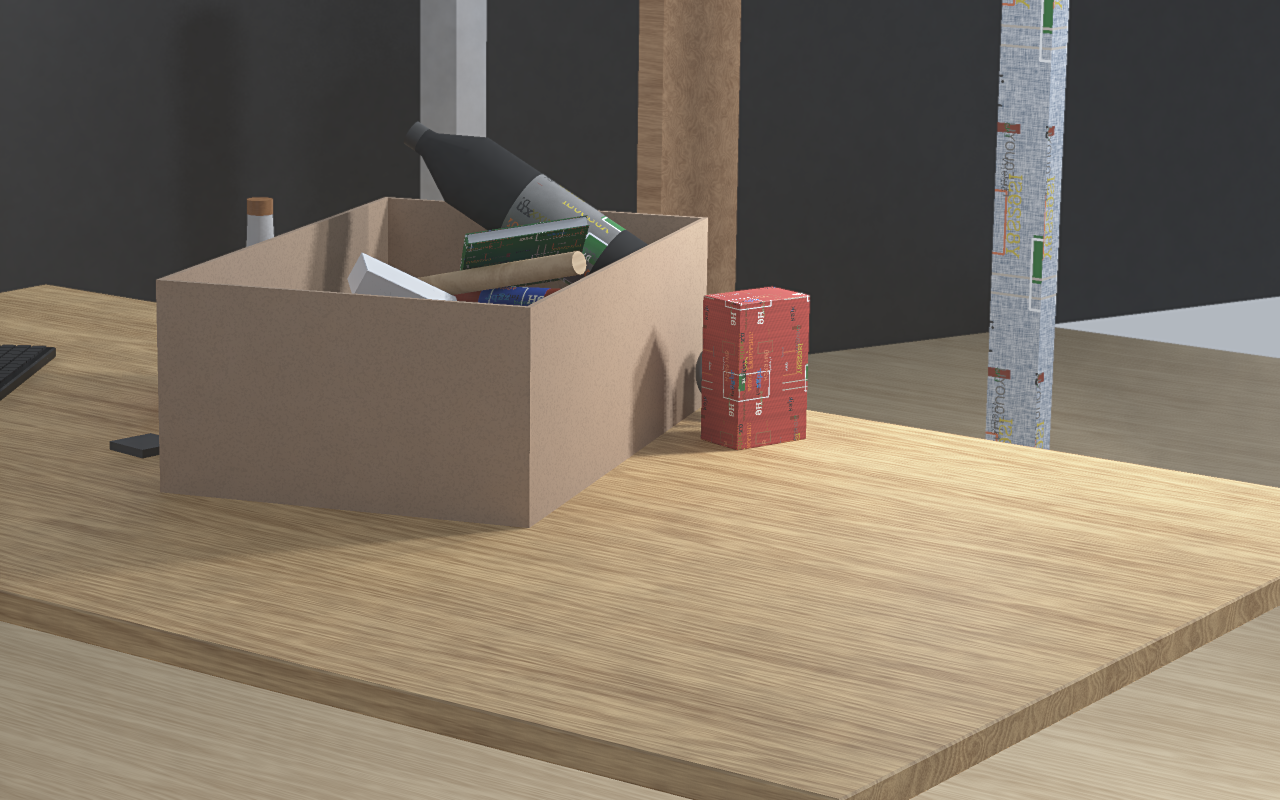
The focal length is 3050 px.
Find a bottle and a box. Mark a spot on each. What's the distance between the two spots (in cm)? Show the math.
Bottle: at (513, 193), depth ≈ 341.0 cm
Box: at (754, 367), depth ≈ 331.5 cm
Offset across the image ≈ 33.1 cm
Depth offset = 341.0 − 331.5 = 9.5 cm
Straight-line distance = √(offset across the image² + depth offset²) = √(33.1² + 9.5²) = 34.4 cm
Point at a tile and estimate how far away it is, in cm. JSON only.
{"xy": [137, 445], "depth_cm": 326.6}
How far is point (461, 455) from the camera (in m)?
2.995
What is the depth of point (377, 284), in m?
3.180
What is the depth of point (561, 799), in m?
4.445
